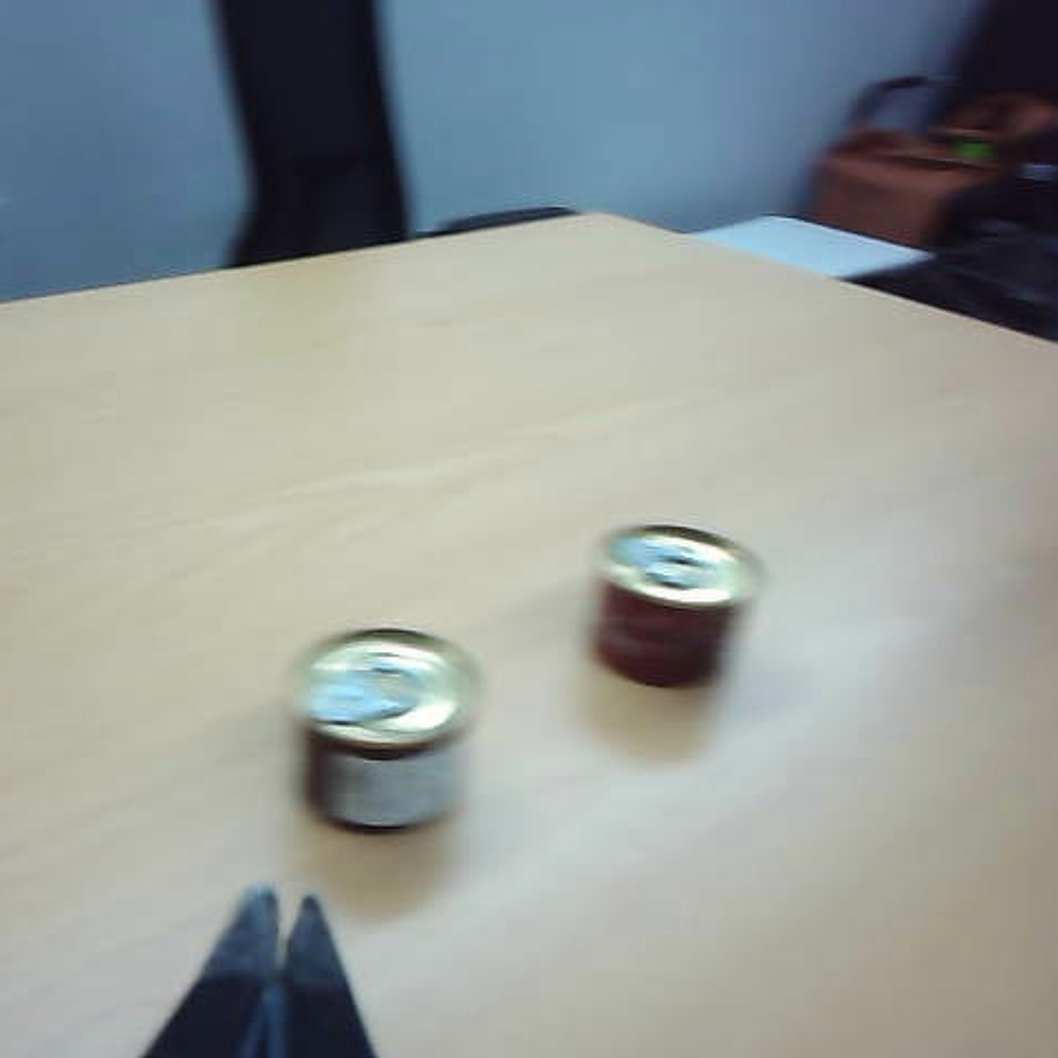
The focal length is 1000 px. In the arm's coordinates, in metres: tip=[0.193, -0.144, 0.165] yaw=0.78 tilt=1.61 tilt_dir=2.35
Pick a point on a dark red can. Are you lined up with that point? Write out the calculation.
Dark red can: at (673, 602)
Spot straight below the gripper: below the picture
Offset right in the picture: about 0.107 m
Offset up in the picture: about 0.237 m
Picture right, in the arm's axes = (cos(yaw), sin(yaw)) = (cos(0.78), sin(0.78)) = (0.711, 0.703)
Picture up, in the arm's axes = (-sin(yaw), cos(yaw)) = (-0.703, 0.711)
Move = offset right * picture right + offset up * picture up = 0.107 * (0.711, 0.703) + 0.237 * (-0.703, 0.711) = (-0.091, 0.244) m
Goal = tip + move = (0.193, -0.144) + (-0.091, 0.244) = (0.102, 0.100) m
Distance to move = sqrt((-0.091)^2 + 0.244^2) = 0.260 m
Lined up (within 0.02 m)? 0.260 >= 0.02, so no
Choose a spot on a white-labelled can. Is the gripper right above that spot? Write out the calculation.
White-labelled can: at (386, 728)
Spot straight below the gripper: below the picture
Offset right in the picture: about 0.007 m
Offset up in the picture: about 0.166 m
Picture right, in the arm's axes = (cos(yaw), sin(yaw)) = (cos(0.78), sin(0.78)) = (0.711, 0.703)
Picture up, in the arm's axes = (-sin(yaw), cos(yaw)) = (-0.703, 0.711)
Move = offset right * picture right + offset up * picture up = 0.007 * (0.711, 0.703) + 0.166 * (-0.703, 0.711) = (-0.112, 0.123) m
Goal = tip + move = (0.193, -0.144) + (-0.112, 0.123) = (0.081, -0.021) m
Distance to move = sqrt((-0.112)^2 + 0.123^2) = 0.166 m
Lined up (within 0.02 m)? 0.166 >= 0.02, so no
